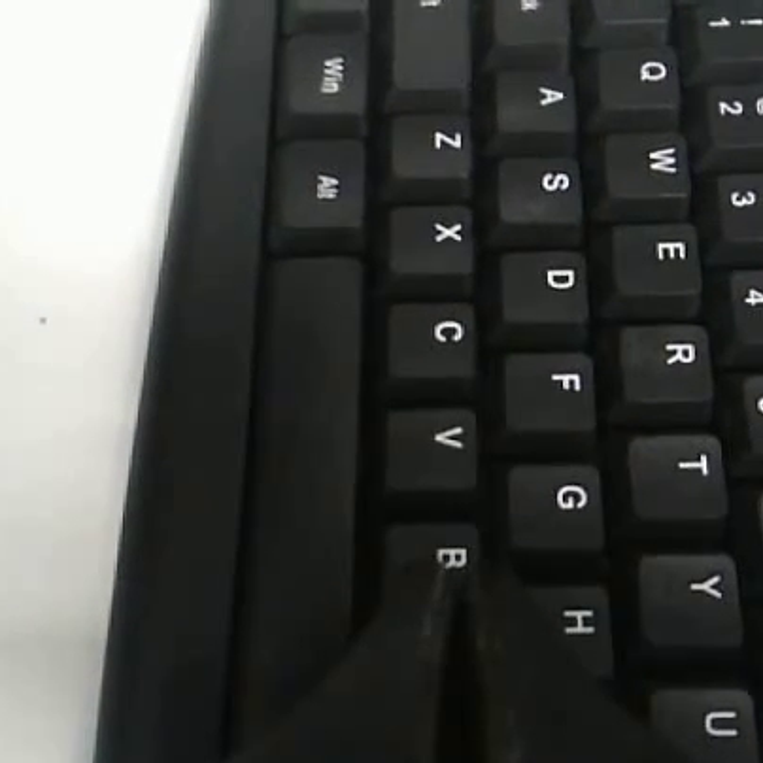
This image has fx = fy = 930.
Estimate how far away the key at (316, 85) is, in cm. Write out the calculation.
Real span ~ 1.5 cm
Edge pixels: (282, 85), (365, 85)
Span in the image = 365 - 282 = 83 px
Depth = focal length * real span / span in the image = 930 * 1.5 / 83 = 16.8 cm
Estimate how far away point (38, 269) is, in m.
0.18
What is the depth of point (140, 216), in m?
0.18
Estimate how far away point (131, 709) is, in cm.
13.9
